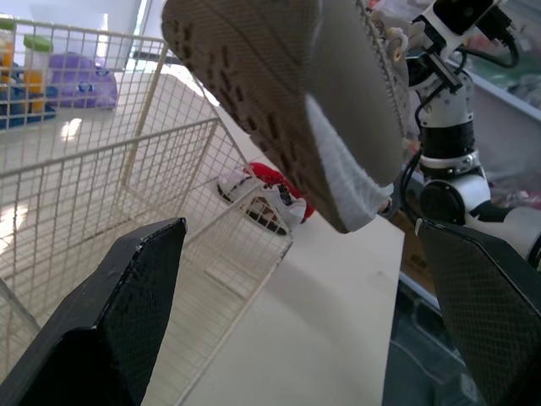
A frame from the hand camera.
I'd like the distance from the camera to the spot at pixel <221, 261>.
44.8 centimetres

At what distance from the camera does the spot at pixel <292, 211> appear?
53.9 centimetres

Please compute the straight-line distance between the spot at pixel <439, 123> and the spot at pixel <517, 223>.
13.7 centimetres

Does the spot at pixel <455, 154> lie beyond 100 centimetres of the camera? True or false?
false

